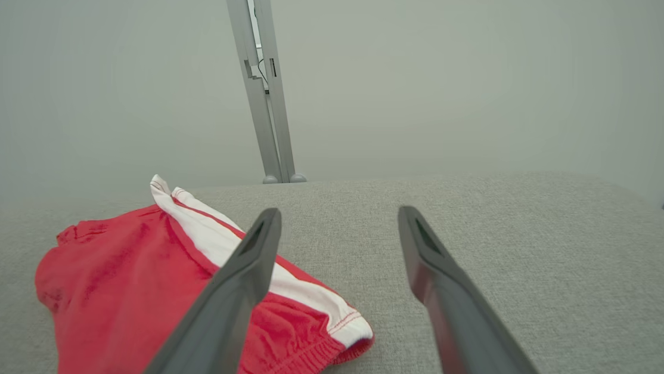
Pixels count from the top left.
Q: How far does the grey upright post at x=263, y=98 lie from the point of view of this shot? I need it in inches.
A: 24.9
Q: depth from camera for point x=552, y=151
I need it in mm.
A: 651
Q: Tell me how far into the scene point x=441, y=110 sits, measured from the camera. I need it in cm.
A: 62.3
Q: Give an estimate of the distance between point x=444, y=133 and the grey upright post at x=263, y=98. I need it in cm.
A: 40.0
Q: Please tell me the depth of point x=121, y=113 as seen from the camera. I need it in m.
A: 0.662
